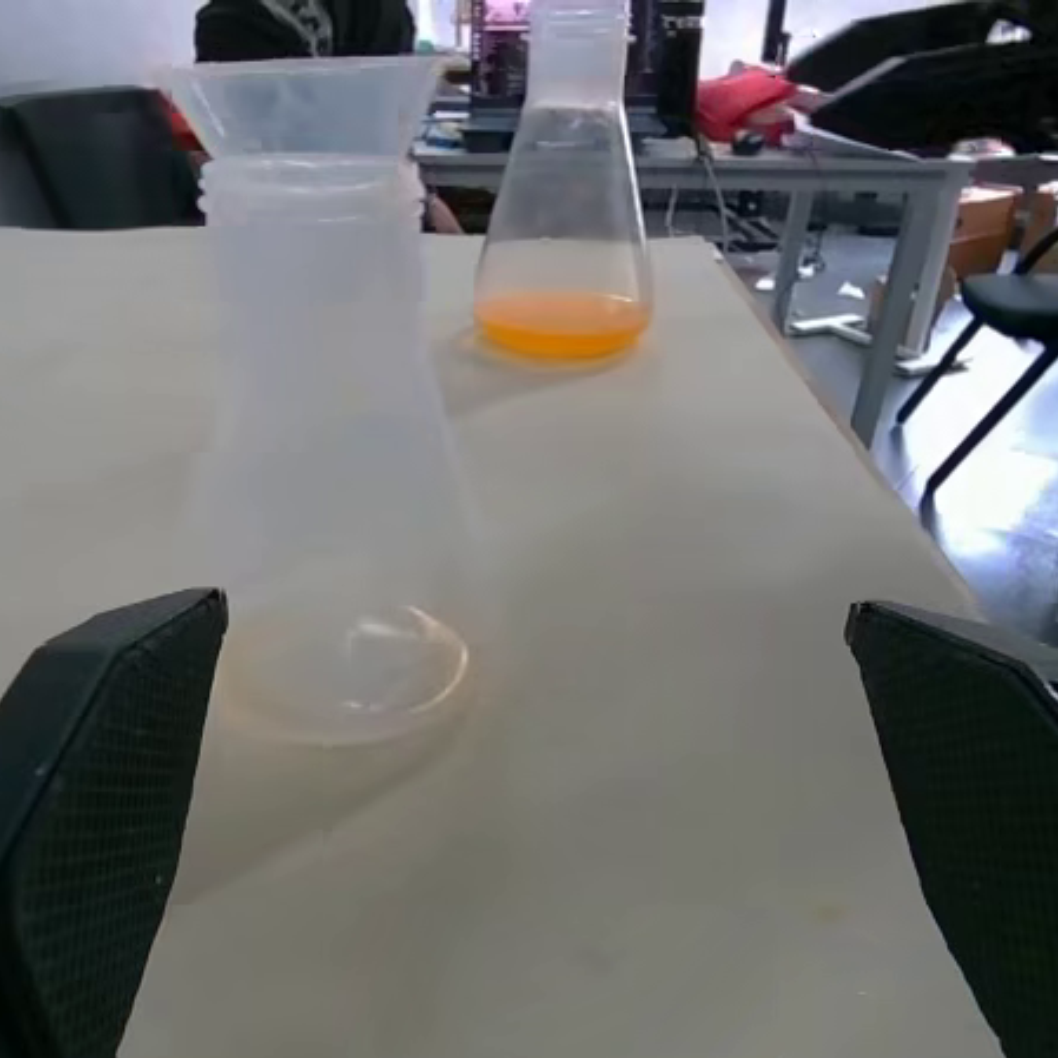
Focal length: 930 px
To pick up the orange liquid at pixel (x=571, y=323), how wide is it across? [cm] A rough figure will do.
3 cm
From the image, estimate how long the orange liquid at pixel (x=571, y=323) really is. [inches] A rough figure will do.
3 in
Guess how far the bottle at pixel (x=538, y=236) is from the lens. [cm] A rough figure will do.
44 cm
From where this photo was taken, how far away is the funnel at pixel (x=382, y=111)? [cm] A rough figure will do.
16 cm
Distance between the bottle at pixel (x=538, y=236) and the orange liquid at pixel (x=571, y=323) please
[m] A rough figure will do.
0.04 m
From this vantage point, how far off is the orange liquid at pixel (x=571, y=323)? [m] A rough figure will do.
0.45 m
